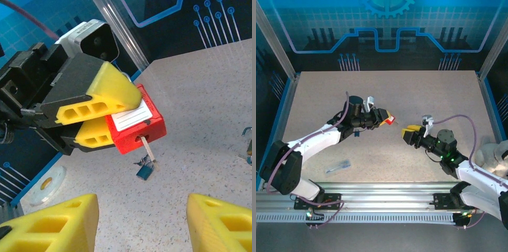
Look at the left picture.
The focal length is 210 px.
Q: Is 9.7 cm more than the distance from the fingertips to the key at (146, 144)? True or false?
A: True.
